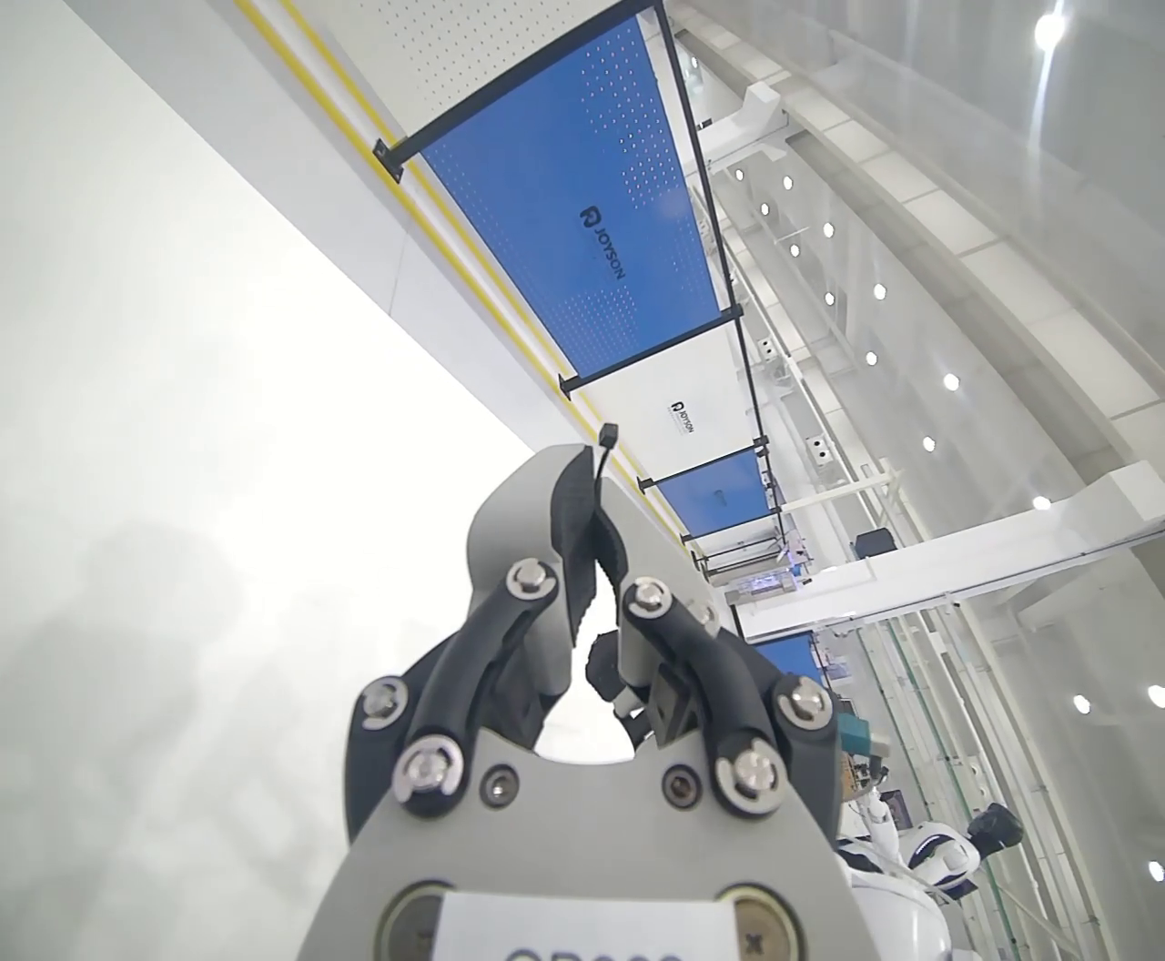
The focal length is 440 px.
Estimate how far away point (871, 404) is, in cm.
548.6
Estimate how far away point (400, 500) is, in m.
0.312
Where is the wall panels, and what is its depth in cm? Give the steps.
Pixel: (584, 198)
Opposite edges: (521, 82), (687, 333)
Apparent size = √((687 - 521)² + (333 - 82)²) = 301 px
True size ≈ 134.7 cm
Depth = focal length · true size / apparent size = 440 · 134.7 / 301 = 196.9 cm
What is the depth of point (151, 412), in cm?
18.0
